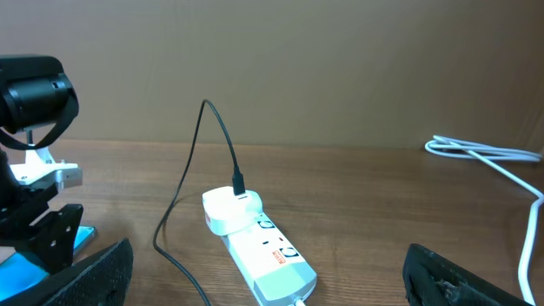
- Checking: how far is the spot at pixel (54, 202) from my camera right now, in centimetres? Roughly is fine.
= 44
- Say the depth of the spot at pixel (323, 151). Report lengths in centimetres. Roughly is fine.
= 62
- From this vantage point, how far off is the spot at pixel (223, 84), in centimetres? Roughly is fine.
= 60
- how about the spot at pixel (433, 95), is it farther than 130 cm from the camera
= No.
